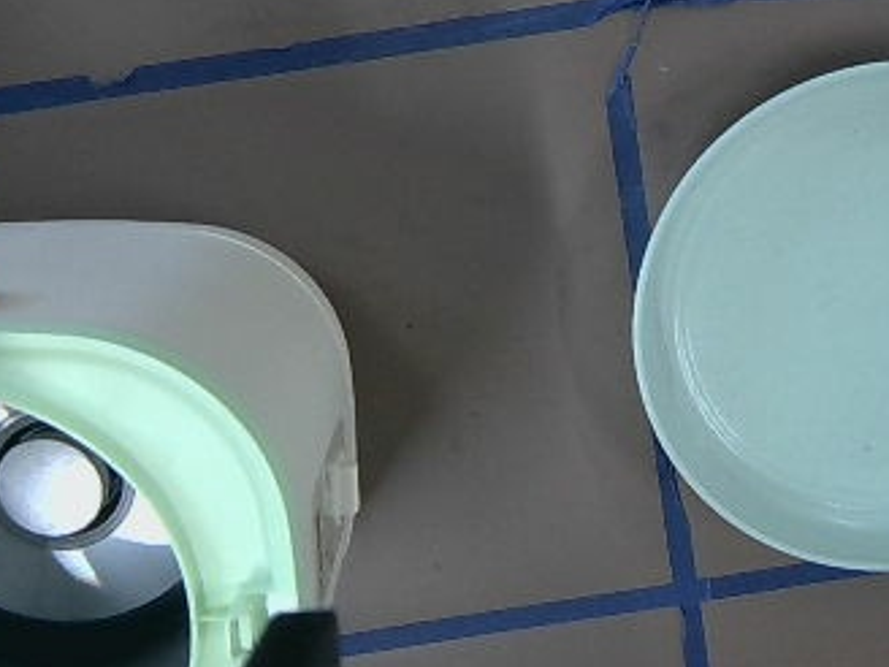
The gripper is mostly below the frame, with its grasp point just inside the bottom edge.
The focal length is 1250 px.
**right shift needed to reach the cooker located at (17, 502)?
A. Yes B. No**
B. No

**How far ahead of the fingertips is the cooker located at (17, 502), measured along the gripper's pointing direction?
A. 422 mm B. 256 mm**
B. 256 mm

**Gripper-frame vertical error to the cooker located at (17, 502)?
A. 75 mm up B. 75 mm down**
B. 75 mm down

